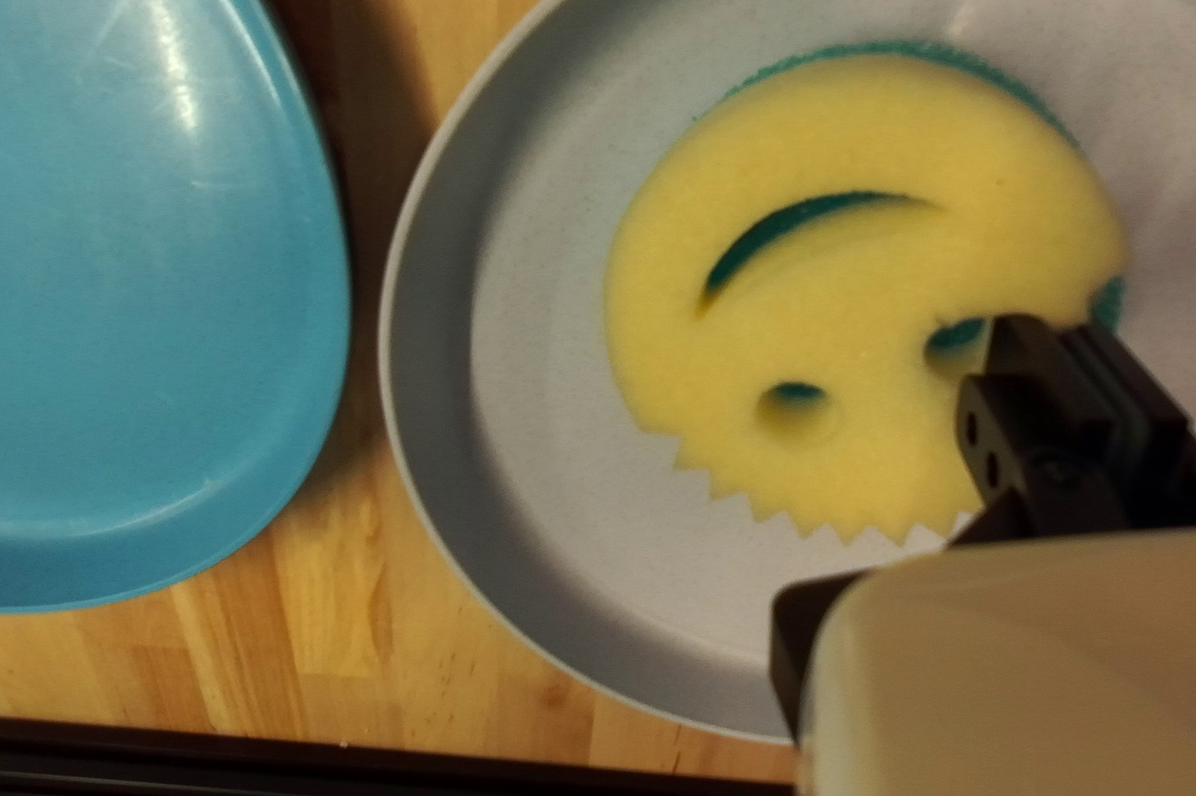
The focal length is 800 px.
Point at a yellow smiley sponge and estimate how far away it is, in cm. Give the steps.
Pixel: (874, 208)
Edges: (717, 495), (978, 73)
Apparent size = √((978 − 717)² + (495 − 73)²) = 496 px
Actual size ≈ 9.5 cm
Distance from the camera = focal length × actual size ÷ apparent size = 800 × 9.5 ÷ 496 = 15.3 cm
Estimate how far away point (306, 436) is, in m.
0.207
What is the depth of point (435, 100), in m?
0.181
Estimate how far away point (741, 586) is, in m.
0.257
